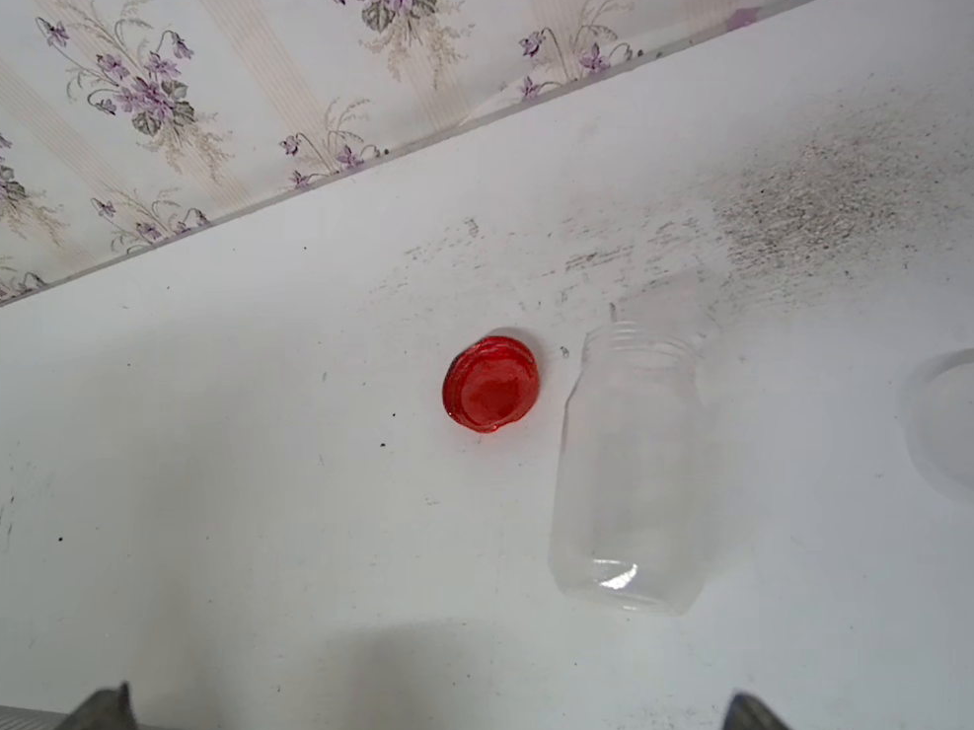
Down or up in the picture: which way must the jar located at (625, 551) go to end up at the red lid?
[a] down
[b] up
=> [b] up
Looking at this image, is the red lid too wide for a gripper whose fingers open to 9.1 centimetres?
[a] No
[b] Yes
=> [a] No
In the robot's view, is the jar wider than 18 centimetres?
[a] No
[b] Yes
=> [a] No
